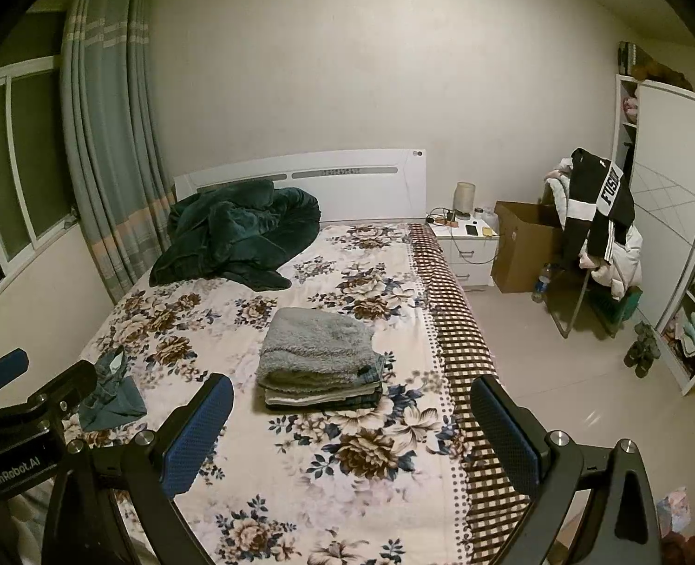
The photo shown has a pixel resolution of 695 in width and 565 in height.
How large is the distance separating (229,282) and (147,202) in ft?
3.36

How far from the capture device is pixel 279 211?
159.3 cm

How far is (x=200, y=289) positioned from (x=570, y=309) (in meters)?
2.34

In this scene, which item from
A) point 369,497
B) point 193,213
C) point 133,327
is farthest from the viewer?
point 193,213

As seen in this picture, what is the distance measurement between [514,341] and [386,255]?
968 millimetres

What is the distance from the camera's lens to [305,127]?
5.297 feet

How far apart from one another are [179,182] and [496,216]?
2331 mm

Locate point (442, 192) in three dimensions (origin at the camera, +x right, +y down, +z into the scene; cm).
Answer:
(64.9, -62.6, 184.6)

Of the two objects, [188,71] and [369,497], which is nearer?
[369,497]

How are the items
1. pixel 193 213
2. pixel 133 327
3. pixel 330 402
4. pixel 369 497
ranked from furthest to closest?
pixel 193 213
pixel 133 327
pixel 330 402
pixel 369 497

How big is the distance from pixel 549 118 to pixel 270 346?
7.490 ft

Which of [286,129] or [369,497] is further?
[286,129]

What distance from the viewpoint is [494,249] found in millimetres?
1704

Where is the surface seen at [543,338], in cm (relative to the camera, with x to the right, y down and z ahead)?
(126.2, 34.7, 151.8)

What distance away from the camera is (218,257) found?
4.082 ft

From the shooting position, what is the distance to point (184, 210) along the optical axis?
160.0cm

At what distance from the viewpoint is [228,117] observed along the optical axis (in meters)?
1.55

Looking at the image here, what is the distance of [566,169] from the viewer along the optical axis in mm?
1290

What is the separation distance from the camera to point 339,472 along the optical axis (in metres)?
0.57

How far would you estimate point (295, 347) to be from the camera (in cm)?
66.8

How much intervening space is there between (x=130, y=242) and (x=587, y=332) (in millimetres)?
3124

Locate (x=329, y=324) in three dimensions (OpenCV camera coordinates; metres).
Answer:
(-0.047, 0.110, 0.754)

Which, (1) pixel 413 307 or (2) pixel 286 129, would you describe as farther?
(2) pixel 286 129
